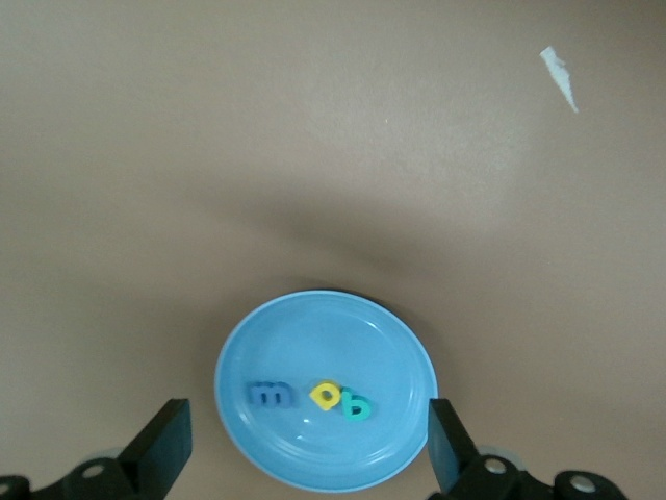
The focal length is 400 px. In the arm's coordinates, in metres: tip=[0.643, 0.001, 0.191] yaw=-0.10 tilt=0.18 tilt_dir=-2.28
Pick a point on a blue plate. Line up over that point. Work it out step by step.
Blue plate: at (324, 333)
Going straight down, the gripper lands at: (347, 271)
Error right in the picture ≈ -0.021 m
Error up in the picture ≈ -0.056 m
Picture right, in the arm's axes = (cos(yaw), sin(yaw)) = (cos(-0.10), sin(-0.10)) = (0.995, -0.100)
Picture up, in the arm's axes = (-sin(yaw), cos(yaw)) = (0.100, 0.995)
Move = error right × picture right + error up × picture up = -0.021 × (0.995, -0.100) + (-0.056) × (0.100, 0.995) = (-0.026, -0.054) m
New position = tip + move = (0.643, 0.001) + (-0.026, -0.054) = (0.617, -0.053) m
Length of the move = √((-0.026)² + (-0.054)²) = 0.060 m
Lined up before moving (within 0.02 m)? 0.060 ≥ 0.02, so no
